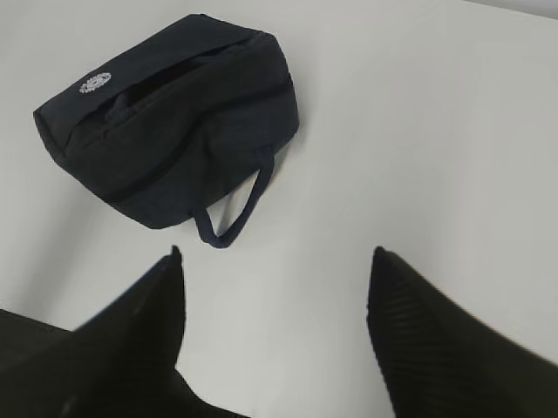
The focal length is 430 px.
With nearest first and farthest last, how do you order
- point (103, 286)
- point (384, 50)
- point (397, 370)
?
point (397, 370), point (103, 286), point (384, 50)

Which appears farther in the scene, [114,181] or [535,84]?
[535,84]

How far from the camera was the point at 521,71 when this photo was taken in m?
0.583

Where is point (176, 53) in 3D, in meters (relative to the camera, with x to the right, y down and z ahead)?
(-0.100, -0.134, 0.413)

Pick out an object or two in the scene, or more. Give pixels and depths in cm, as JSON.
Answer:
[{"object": "lunch bag", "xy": [175, 114], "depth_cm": 36.4}]

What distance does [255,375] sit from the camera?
43.6 cm

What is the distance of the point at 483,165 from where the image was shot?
529 mm

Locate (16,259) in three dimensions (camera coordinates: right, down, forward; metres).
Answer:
(-0.295, 0.075, 0.481)

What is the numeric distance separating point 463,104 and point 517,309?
26.3cm

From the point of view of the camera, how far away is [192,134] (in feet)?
1.263

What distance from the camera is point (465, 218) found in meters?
0.502

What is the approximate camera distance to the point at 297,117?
0.445m

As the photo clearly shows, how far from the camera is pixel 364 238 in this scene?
493 mm

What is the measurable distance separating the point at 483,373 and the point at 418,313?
0.021 m

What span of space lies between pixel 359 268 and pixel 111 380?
0.428 m

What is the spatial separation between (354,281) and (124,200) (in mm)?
256

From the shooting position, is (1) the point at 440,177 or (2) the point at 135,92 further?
(1) the point at 440,177

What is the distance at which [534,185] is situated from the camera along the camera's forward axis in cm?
51.8
